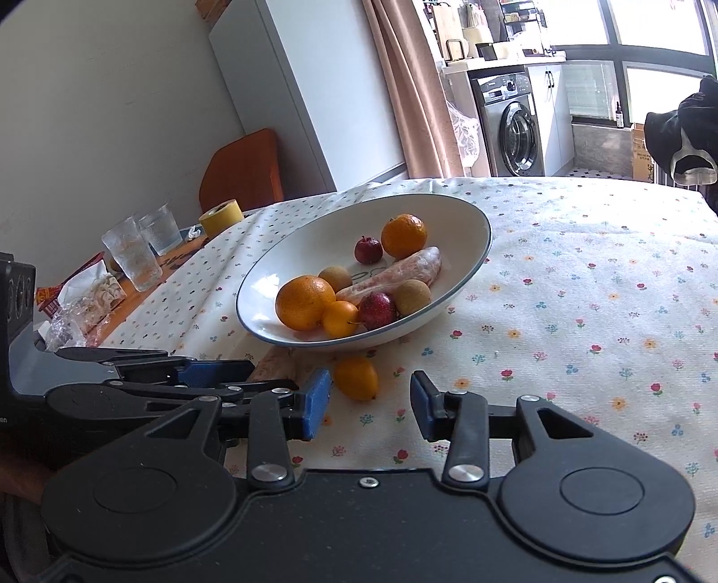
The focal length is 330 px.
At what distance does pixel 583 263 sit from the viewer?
0.707 ft

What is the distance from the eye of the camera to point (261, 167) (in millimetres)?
1083

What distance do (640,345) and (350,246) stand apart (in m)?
0.264

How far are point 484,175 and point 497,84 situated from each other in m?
0.509

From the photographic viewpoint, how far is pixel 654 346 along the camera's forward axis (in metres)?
0.135

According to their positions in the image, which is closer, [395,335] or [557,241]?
[395,335]

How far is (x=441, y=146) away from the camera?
117.2 centimetres

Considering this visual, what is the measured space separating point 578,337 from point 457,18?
174.5 cm

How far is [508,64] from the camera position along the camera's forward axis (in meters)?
1.327

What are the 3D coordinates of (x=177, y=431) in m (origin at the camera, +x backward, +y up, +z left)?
(-0.073, -0.036, 0.048)

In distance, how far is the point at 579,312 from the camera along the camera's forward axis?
181 mm

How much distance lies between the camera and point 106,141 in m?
0.944

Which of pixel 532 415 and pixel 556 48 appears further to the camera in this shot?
pixel 556 48

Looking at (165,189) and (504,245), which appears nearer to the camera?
(504,245)

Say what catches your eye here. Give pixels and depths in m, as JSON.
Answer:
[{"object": "small orange", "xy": [356, 376], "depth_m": 0.184}, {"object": "white bowl", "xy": [251, 287], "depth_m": 0.276}, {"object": "yellow tape roll", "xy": [222, 220], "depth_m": 0.557}, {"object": "peeled citrus segment", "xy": [273, 363], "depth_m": 0.214}]

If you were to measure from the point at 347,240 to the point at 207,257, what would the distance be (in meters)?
0.269

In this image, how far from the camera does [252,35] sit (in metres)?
0.832

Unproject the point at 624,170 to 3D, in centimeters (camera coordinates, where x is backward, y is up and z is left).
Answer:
(-180.9, 92.7, -198.8)
